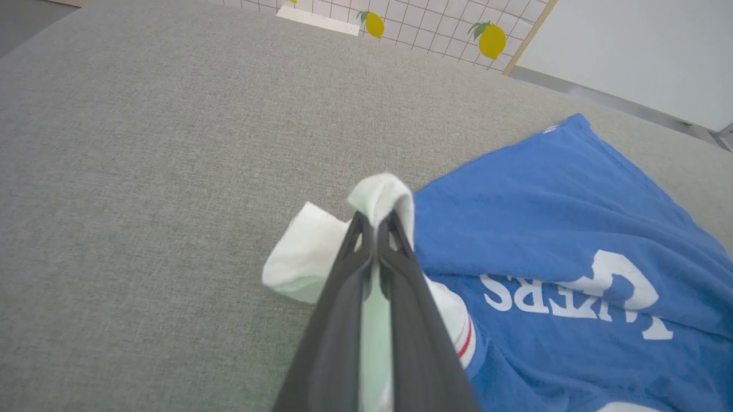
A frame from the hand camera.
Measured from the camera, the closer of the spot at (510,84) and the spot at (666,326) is the spot at (666,326).
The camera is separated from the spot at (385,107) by 25.4 centimetres.
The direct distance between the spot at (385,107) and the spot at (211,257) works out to 18.5 centimetres.
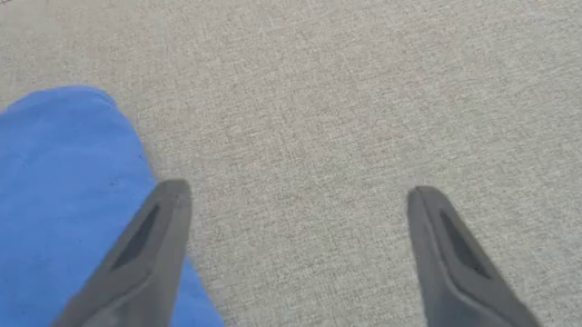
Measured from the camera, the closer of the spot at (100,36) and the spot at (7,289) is the spot at (7,289).
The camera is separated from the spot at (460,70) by 23.9 centimetres.
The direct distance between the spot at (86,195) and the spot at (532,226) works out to 15.7 centimetres.
